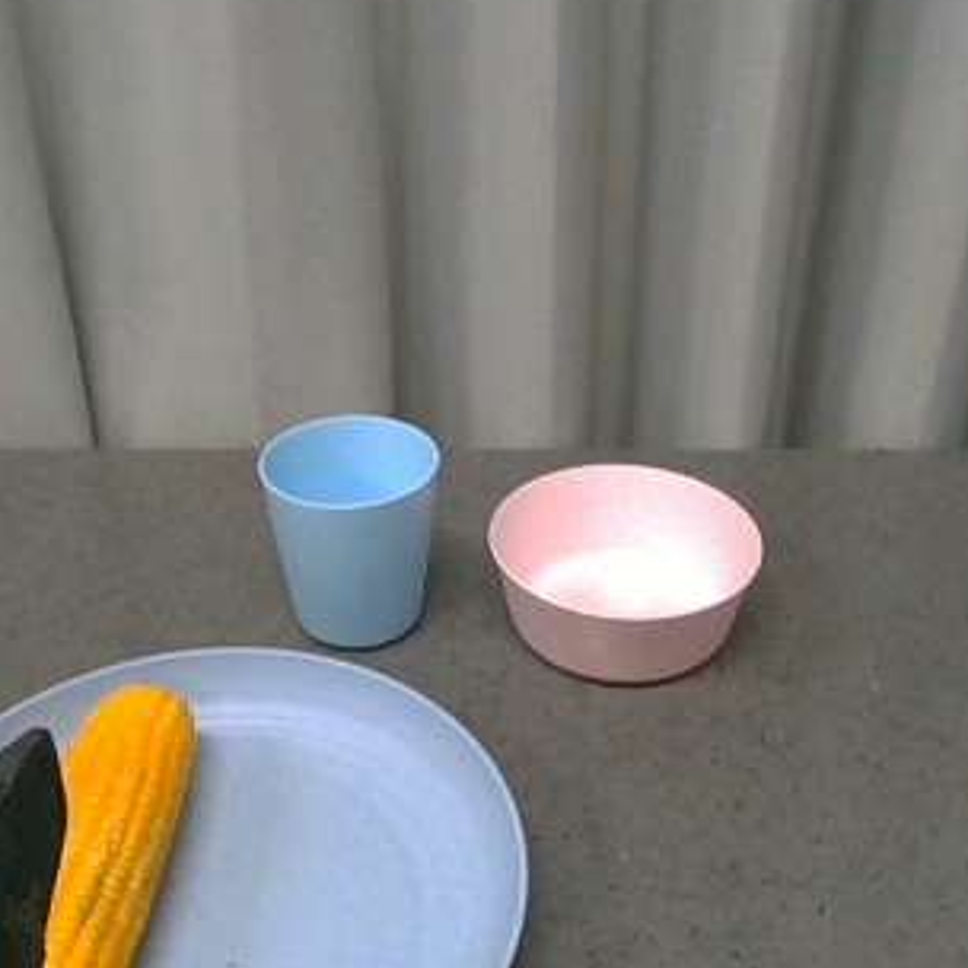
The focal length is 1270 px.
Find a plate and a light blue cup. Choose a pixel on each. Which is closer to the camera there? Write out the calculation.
Plate: pixel (339, 915), depth ~ 42.8 cm
Light blue cup: pixel (345, 479), depth ~ 57.9 cm
Comparison: 42.8 < 57.9
Closer: plate
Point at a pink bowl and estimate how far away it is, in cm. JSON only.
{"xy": [628, 565], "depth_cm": 60.5}
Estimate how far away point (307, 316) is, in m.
0.668
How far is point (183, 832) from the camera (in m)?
0.462
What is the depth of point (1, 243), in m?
0.647
